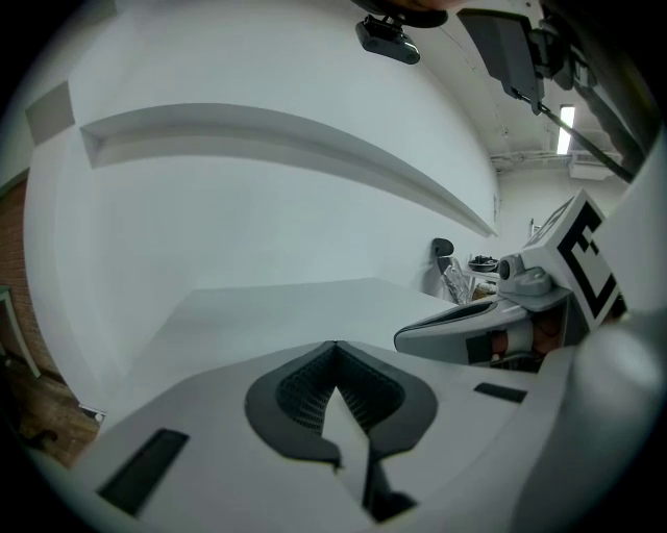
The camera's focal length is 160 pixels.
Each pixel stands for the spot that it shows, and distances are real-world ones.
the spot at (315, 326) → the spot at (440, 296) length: 172.1 cm.
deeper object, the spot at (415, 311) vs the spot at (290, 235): The spot at (290, 235).
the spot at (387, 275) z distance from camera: 106.2 cm.
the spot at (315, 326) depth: 40.3 cm.
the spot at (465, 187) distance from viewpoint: 132.2 cm.
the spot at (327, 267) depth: 82.9 cm.
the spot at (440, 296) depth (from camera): 156.8 cm.
